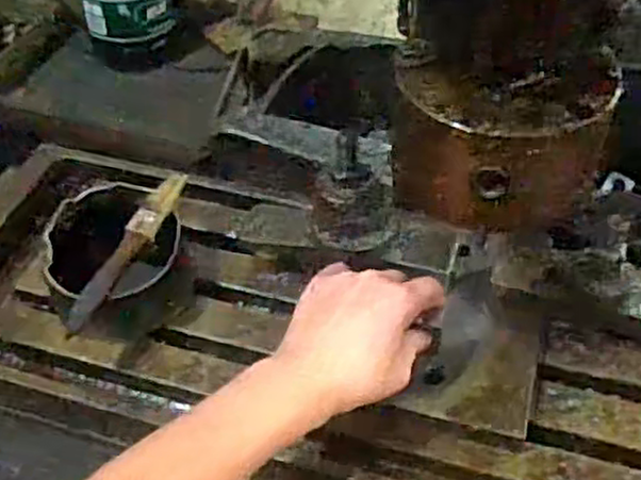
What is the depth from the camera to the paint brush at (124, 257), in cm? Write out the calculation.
Edge pixels: (180, 174), (68, 336)
Real size parallel to the image plane ≈ 13.9 cm
Apparent size = √((180 − 68)² + (336 − 174)²) = 197 px
Focal length ≈ 790 px
Depth = focal length × real size ÷ apparent size = 790 × 13.9 ÷ 197 = 55.7 cm
